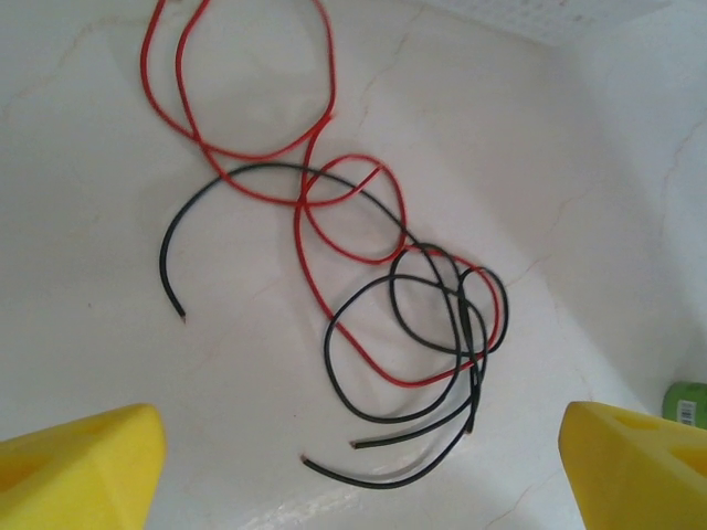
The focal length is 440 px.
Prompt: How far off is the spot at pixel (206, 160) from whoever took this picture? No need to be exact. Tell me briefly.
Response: It's 0.24 meters away.

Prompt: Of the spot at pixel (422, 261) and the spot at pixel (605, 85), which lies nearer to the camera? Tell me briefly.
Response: That would be the spot at pixel (422, 261).

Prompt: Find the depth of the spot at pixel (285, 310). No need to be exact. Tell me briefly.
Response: It's roughly 0.24 meters from the lens.

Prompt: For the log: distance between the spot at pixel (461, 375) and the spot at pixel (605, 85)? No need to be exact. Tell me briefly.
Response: About 0.27 meters.

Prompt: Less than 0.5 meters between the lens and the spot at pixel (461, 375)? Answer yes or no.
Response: yes

